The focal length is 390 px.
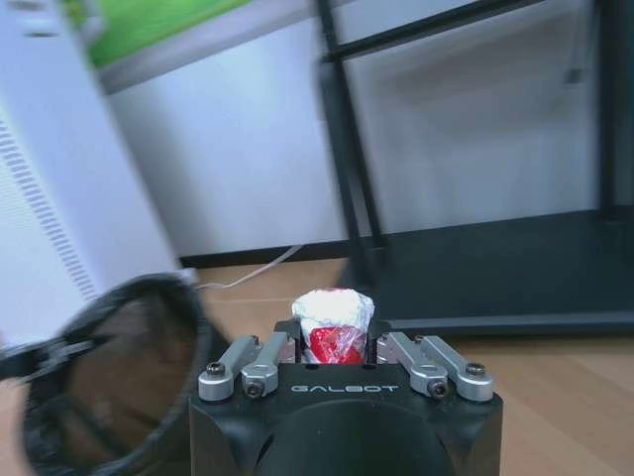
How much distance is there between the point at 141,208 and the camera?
3.595 feet

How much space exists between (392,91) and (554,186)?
46.7cm

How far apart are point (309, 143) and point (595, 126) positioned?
0.682 m

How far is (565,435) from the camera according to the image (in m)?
0.541

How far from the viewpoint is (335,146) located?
31.64 inches

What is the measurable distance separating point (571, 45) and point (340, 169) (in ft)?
1.848

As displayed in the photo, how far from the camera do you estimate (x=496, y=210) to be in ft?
3.359

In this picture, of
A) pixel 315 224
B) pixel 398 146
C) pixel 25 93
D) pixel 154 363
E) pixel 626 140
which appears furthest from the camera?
pixel 315 224

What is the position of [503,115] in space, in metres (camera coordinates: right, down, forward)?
(0.461, -0.301, 0.923)

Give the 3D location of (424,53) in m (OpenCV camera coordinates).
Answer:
(0.270, -0.450, 0.921)

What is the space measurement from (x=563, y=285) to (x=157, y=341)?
0.701m

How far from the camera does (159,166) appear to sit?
4.454 ft

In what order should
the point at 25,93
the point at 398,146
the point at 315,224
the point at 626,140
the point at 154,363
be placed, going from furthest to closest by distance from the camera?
the point at 315,224, the point at 398,146, the point at 25,93, the point at 626,140, the point at 154,363

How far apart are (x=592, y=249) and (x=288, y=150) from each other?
2.618ft

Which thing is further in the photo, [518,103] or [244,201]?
[244,201]

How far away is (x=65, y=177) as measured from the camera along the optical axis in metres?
0.895

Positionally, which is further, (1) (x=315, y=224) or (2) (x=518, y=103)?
(1) (x=315, y=224)

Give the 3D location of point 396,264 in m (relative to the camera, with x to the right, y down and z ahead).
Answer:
(0.208, 0.058, 0.949)

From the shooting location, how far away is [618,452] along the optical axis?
1.656 ft

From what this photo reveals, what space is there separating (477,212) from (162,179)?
104.7cm

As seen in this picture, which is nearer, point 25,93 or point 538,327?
point 538,327

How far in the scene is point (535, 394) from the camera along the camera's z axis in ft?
2.005

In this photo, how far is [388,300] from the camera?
0.819 metres
